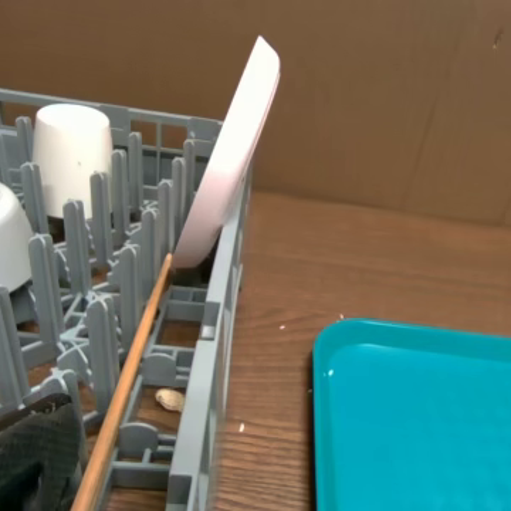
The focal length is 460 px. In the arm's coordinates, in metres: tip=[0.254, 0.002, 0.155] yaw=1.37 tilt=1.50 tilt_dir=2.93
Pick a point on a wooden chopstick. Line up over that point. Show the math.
Wooden chopstick: at (100, 459)
Going straight down, the gripper lands: below the picture
Offset right in the picture ≈ -0.071 m
Offset up in the picture ≈ 0.067 m
Picture right, in the arm's axes = (cos(yaw), sin(yaw)) = (cos(1.37), sin(1.37)) = (0.199, 0.980)
Picture up, in the arm's axes = (-sin(yaw), cos(yaw)) = (-0.980, 0.199)
Move = offset right · picture right + offset up · picture up = -0.071 · (0.199, 0.980) + 0.067 · (-0.980, 0.199) = (-0.080, -0.056) m
Target = tip + move = (0.254, 0.002) + (-0.080, -0.056) = (0.174, -0.054) m
Distance to move = √((-0.080)² + (-0.056)²) = 0.098 m
Lined up before the move (within 0.02 m)? 0.098 ≥ 0.02, so no
